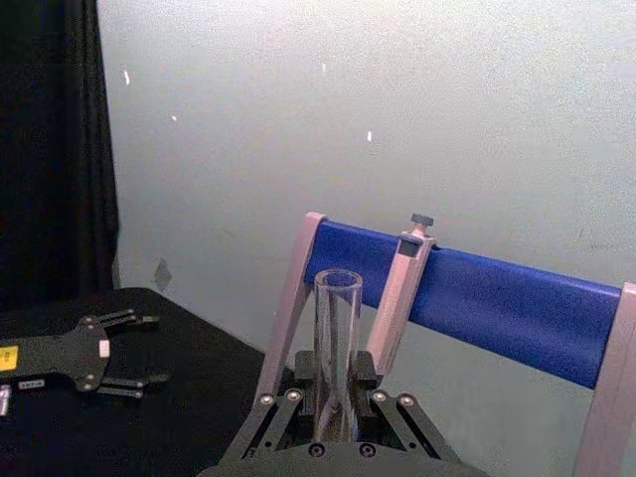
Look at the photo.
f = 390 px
From the viewpoint of this photo, point [458, 112] is 0.410m away.
The estimated distance from point [461, 36] to point [461, 66] is 0.029m.
The estimated depth of point [461, 66] from the camera is 0.401m.
Point [360, 431] sits 0.136m from the camera.
Between point [461, 36] and point [93, 233], the nearer to the camera turns out to be point [461, 36].
The Euclidean distance from point [93, 233] to point [360, 431] measures 0.962m.
The actual distance between point [338, 201] and point [180, 434] is close to 0.348m.
